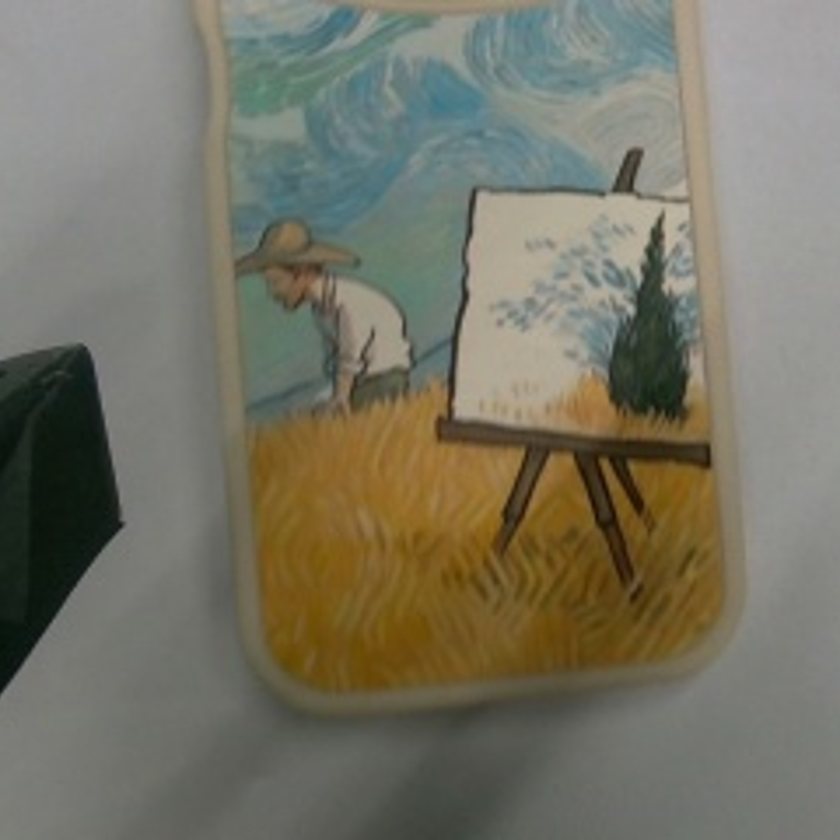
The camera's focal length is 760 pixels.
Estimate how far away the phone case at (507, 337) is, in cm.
12.3
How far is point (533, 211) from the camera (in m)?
0.123
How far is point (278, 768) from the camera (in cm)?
12.9
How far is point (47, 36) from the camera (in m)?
0.130
